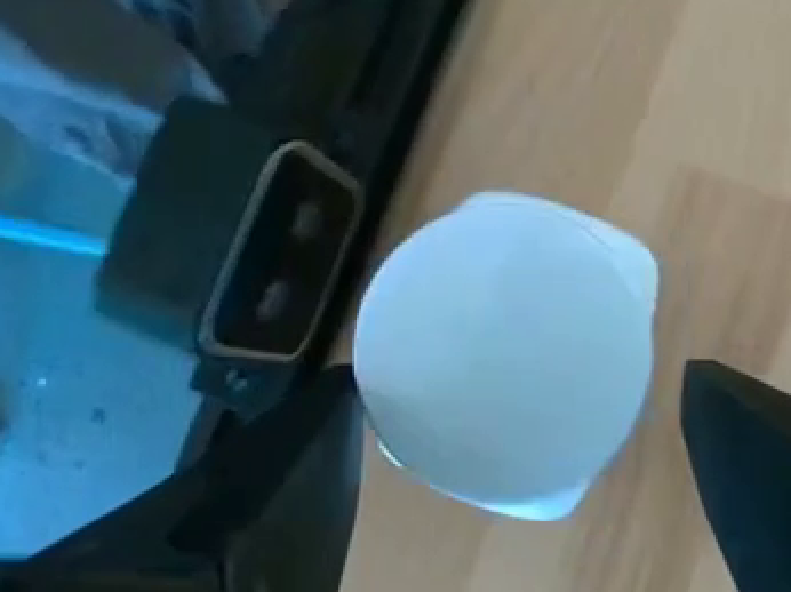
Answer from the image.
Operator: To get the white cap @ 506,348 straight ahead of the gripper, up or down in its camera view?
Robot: up
